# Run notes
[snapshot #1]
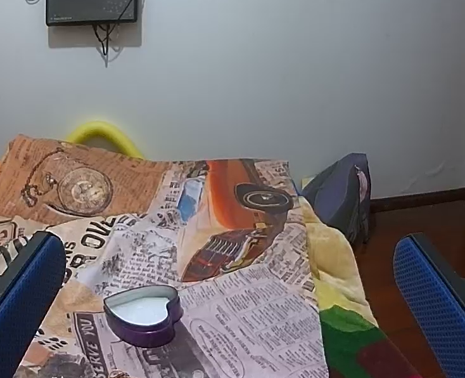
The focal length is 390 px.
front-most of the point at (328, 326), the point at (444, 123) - the point at (328, 326)
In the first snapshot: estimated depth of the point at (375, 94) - 179 centimetres
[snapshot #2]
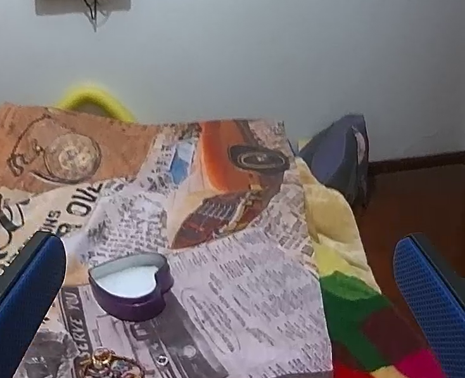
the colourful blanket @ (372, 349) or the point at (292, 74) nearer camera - the colourful blanket @ (372, 349)
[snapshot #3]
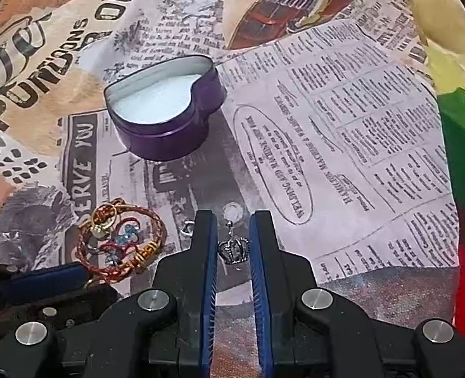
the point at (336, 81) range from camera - 32 centimetres
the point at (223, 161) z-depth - 28 centimetres
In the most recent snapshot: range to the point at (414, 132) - 27 centimetres
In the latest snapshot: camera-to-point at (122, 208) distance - 27 centimetres
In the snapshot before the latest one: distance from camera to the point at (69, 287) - 47 centimetres
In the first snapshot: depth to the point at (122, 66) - 156 centimetres
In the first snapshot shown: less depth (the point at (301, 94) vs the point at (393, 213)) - the point at (301, 94)
